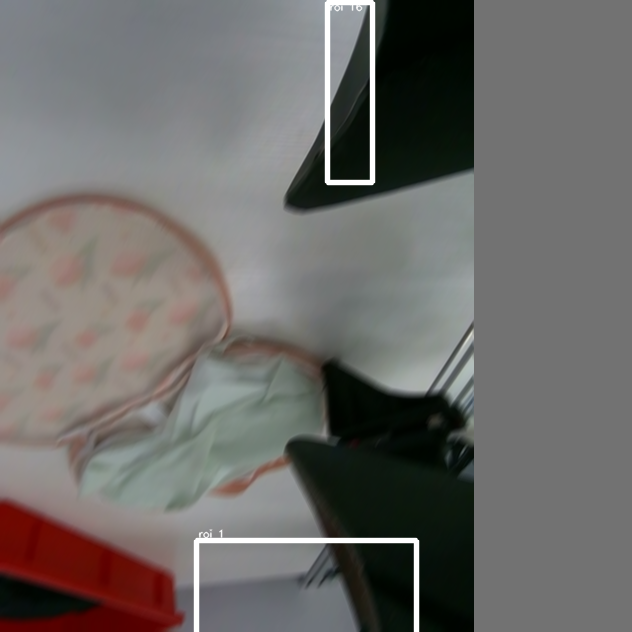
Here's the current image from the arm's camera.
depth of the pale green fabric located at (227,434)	0.38 m
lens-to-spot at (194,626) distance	0.79 m
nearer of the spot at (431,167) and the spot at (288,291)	The spot at (431,167)
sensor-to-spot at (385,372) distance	0.42 m
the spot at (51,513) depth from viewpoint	0.52 m
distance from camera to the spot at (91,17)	0.20 m
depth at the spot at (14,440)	0.41 m
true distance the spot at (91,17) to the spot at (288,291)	0.22 m
